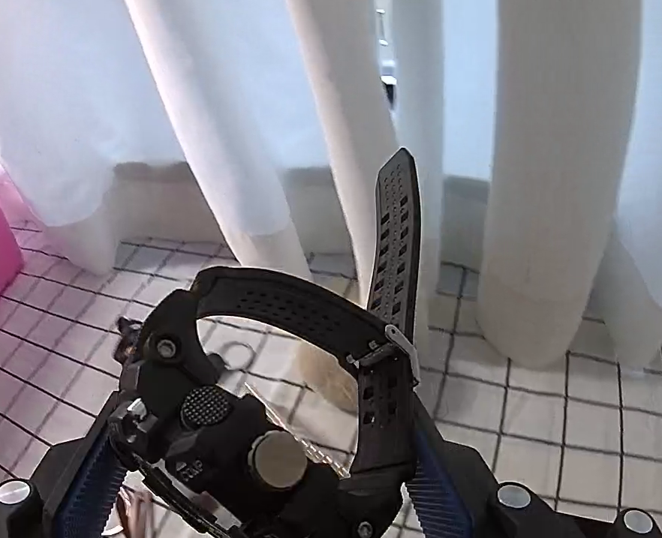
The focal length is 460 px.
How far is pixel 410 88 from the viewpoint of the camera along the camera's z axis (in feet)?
0.837

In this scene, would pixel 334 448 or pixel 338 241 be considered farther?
pixel 338 241

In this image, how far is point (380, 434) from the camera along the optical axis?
108mm

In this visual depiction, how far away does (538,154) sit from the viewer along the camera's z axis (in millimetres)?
231

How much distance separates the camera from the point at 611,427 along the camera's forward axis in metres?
0.268

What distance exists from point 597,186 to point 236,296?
0.220 meters

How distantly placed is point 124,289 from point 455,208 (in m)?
0.315

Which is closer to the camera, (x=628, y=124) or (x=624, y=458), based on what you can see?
(x=628, y=124)

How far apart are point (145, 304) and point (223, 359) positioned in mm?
112

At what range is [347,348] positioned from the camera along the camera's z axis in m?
0.123

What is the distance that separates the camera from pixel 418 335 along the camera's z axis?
1.104ft

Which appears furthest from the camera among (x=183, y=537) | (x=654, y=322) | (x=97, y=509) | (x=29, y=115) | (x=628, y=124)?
(x=29, y=115)

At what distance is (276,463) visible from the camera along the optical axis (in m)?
0.080

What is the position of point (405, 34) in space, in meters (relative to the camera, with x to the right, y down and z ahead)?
(0.045, -0.131, 0.233)

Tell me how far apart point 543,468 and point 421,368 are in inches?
4.52

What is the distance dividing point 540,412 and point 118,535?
294 mm

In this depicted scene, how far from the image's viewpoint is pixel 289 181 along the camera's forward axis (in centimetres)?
40.0

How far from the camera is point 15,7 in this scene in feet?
0.928

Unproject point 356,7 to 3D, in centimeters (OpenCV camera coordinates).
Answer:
(1.6, -12.4, 19.4)

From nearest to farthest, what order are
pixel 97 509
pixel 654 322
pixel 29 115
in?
pixel 97 509, pixel 654 322, pixel 29 115

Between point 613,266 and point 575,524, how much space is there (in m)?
0.306

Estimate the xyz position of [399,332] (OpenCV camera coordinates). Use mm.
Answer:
(18, 16, 120)

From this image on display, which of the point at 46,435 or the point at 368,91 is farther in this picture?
the point at 46,435
